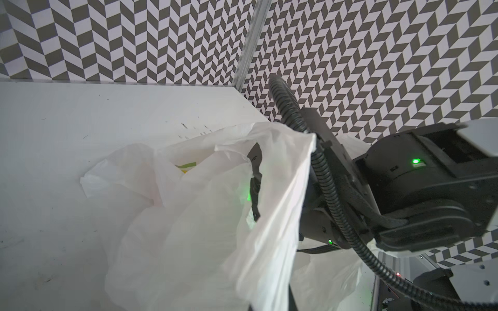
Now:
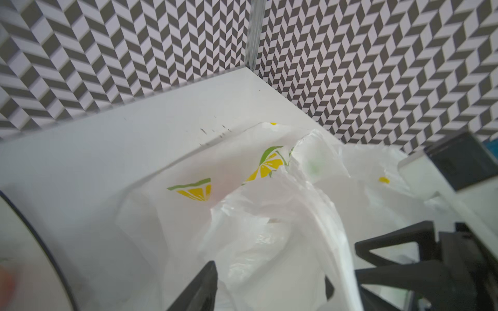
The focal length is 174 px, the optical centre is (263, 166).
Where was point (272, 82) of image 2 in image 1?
[256, 106]
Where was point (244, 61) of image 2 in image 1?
[232, 83]
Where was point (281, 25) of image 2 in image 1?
[269, 59]
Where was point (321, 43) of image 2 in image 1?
[301, 78]
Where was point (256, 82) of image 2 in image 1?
[242, 101]
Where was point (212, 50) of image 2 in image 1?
[205, 63]
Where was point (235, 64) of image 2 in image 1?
[223, 83]
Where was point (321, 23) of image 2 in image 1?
[301, 64]
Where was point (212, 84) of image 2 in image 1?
[199, 91]
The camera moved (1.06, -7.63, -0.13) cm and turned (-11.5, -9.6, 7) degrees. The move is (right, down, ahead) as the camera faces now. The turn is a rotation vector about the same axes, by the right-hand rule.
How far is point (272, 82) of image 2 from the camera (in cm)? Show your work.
In image 1: (256, 106)
Lens distortion: small, but non-square pixels can throw off triangulation
Depth by eye ≈ 66.0 cm
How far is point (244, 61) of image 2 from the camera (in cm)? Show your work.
In image 1: (232, 83)
Lens distortion: small, but non-square pixels can throw off triangulation
Depth by eye ≈ 64.2 cm
